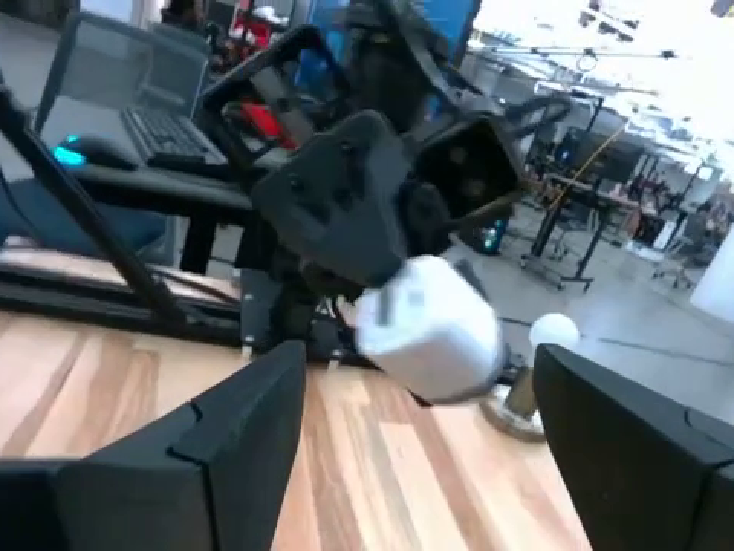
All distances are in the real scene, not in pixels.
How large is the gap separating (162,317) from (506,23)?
5741mm

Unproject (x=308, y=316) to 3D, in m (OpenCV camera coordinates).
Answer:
(-0.072, 0.050, 0.609)

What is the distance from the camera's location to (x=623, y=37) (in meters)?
4.96

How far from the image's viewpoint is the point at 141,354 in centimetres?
52.8

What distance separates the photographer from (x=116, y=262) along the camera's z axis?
1.715 feet

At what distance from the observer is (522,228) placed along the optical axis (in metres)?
5.85

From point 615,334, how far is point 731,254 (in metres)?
1.66

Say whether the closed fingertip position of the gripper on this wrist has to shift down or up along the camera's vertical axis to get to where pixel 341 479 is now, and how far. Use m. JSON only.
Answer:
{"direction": "down", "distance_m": 0.168}

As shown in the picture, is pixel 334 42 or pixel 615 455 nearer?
pixel 615 455

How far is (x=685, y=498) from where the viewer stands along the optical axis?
60 millimetres

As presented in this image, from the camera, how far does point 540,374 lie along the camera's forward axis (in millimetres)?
102

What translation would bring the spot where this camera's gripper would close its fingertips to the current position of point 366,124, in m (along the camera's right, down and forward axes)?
(-0.013, -0.076, 0.076)

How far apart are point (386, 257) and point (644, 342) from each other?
484.0cm

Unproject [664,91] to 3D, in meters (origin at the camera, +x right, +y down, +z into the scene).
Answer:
(3.017, -1.869, 4.932)

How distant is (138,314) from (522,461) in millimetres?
473

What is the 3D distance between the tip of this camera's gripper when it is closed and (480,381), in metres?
0.03

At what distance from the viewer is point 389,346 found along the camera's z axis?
13.0 centimetres

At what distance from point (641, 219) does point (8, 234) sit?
227.18 inches

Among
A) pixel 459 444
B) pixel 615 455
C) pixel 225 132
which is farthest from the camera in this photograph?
pixel 459 444

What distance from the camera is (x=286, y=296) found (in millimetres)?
606

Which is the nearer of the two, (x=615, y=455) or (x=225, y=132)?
(x=615, y=455)

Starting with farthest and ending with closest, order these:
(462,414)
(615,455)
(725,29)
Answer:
1. (725,29)
2. (462,414)
3. (615,455)

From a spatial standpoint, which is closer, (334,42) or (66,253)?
(334,42)

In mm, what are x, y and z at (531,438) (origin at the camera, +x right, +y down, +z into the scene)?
(205, 203, 608)

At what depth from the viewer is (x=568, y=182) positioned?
5.38m

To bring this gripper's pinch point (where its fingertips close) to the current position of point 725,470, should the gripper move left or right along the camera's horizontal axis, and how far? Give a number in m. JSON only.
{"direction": "right", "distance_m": 0.029}

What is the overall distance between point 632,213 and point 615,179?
40.9 centimetres
